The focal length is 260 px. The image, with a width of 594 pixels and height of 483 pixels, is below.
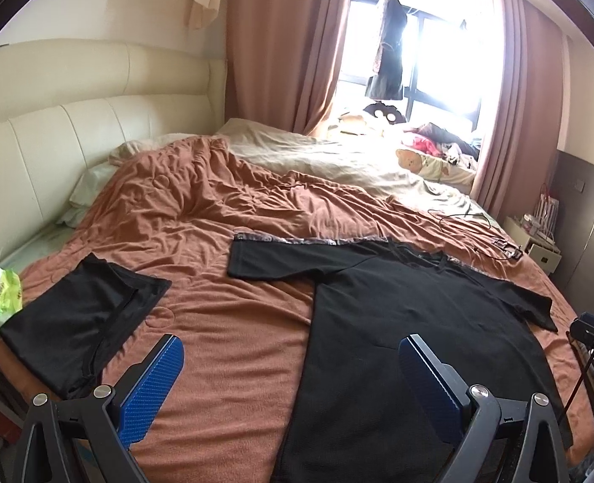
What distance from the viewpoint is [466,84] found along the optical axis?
193.3 cm

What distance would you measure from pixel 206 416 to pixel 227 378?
0.214 feet

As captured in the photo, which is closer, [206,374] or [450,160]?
[206,374]

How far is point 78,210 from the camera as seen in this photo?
0.573m

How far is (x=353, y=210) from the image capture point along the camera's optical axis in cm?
83.5

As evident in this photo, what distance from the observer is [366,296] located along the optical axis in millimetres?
493

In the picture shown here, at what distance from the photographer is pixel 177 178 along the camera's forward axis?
0.706 metres

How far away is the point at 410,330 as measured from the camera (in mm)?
414

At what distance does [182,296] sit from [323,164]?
33.99 inches

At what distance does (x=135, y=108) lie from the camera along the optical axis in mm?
829

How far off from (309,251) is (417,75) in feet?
8.529

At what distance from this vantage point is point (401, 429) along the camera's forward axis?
245 millimetres

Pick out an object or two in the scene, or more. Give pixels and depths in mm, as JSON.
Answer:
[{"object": "brown blanket", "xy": [224, 339], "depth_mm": 358}, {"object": "folded black garment", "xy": [80, 317], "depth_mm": 307}]

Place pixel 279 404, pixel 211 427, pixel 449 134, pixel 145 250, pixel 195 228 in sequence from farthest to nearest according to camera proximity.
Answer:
pixel 449 134 > pixel 195 228 > pixel 145 250 > pixel 279 404 > pixel 211 427

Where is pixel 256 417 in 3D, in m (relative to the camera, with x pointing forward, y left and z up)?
(0.253, 0.047, -0.209)

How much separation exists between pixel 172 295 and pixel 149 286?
0.049 meters

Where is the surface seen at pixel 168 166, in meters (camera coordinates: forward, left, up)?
(0.708, 0.394, 0.240)

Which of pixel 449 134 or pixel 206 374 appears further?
pixel 449 134
